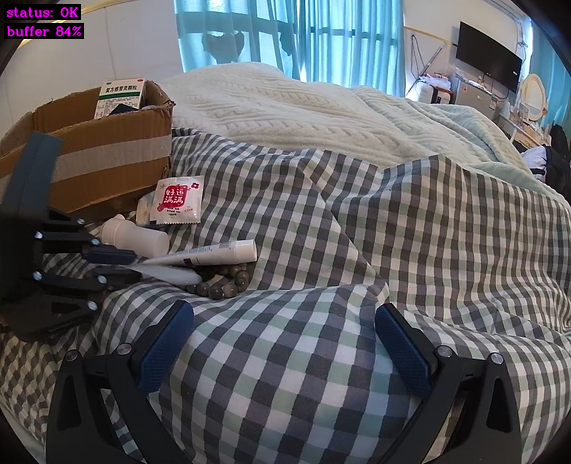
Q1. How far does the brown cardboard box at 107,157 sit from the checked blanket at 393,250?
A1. My estimate is 31.3 cm.

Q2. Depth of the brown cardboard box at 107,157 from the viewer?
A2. 17.4 cm from the camera.

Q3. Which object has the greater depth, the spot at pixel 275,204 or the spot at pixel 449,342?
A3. The spot at pixel 275,204, it's more distant.

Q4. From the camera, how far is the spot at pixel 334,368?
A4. The camera is 8.4 cm from the spot at pixel 334,368.

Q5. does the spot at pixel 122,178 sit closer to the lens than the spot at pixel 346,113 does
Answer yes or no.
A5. Yes.

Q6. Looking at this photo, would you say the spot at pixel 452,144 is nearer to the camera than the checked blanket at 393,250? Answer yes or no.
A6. No.

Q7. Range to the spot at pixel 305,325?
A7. Around 10.6 cm.

